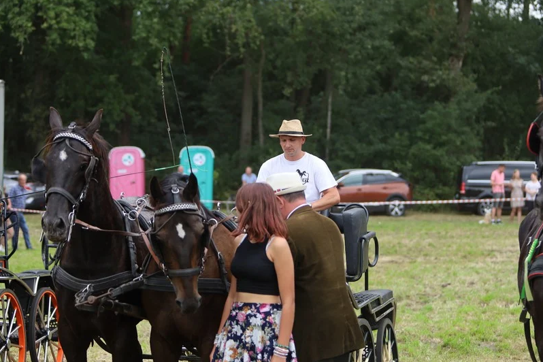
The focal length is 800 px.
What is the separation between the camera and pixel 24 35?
25.0 metres

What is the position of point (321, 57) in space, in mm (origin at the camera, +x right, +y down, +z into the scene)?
(1974, -4869, 31592)

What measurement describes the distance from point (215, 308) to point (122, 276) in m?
0.61

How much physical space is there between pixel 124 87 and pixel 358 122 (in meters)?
9.61

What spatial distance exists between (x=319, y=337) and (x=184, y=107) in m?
31.3

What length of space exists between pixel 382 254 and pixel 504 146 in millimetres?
18983

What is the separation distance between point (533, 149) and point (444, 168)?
26.3 metres

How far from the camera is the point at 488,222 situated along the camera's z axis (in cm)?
2336

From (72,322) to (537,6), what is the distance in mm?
29789

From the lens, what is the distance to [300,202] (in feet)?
13.9

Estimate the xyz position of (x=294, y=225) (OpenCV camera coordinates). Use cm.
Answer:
(12, 23, 410)

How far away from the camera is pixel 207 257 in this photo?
492 cm

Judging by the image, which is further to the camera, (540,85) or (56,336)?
(56,336)

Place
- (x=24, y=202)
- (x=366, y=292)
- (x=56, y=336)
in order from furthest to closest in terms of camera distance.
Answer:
(x=24, y=202) → (x=56, y=336) → (x=366, y=292)

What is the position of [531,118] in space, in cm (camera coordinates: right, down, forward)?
(1090, -262, 3333)

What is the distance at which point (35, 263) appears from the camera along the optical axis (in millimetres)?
14230

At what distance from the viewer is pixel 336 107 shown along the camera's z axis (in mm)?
33270

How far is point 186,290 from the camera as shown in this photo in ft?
14.0

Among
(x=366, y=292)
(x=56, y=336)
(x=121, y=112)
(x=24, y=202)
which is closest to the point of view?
(x=366, y=292)

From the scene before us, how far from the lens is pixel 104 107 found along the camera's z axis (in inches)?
1129

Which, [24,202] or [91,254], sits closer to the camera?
[91,254]

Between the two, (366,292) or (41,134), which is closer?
(366,292)

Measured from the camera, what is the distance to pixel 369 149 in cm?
3182
